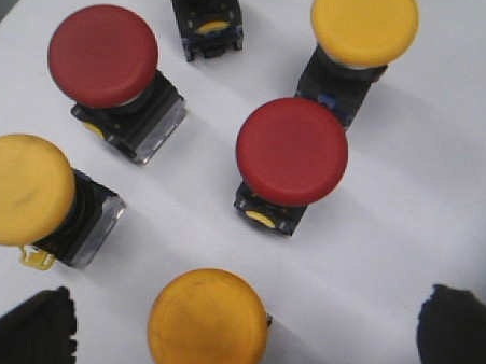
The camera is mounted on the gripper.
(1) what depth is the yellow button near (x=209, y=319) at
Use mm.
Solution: 167
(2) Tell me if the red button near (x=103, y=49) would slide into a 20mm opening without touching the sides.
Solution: no
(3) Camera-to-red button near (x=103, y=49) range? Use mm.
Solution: 185
